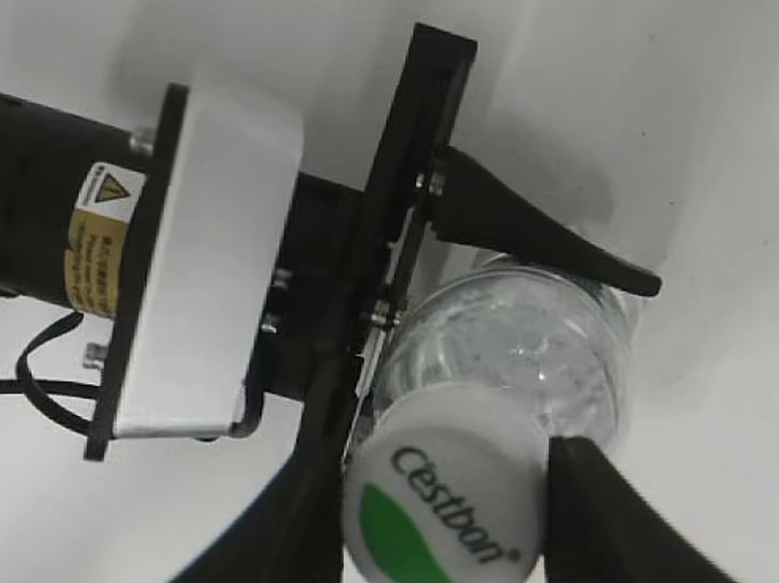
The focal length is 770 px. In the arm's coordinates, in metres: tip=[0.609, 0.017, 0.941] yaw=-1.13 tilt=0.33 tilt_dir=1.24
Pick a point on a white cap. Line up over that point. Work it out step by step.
White cap: pixel (443, 520)
Spot straight below the gripper: (447, 495)
Gap right in the picture ~ -0.001 m
Gap up in the picture ~ -0.004 m
Picture right, in the arm's axes = (cos(yaw), sin(yaw)) = (cos(-1.13), sin(-1.13)) = (0.427, -0.904)
Picture up, in the arm's axes = (-sin(yaw), cos(yaw)) = (0.904, 0.427)
Move = gap right * picture right + gap up * picture up = -0.001 * (0.427, -0.904) + (-0.004) * (0.904, 0.427) = (-0.004, -0.001) m
Target = tip + move = (0.609, 0.017) + (-0.004, -0.001) = (0.605, 0.016) m
Distance to move = sqrt((-0.004)**2 + (-0.001)**2) = 0.004 m
Already lined up (within 0.02 m)? 0.004 < 0.02, so yes
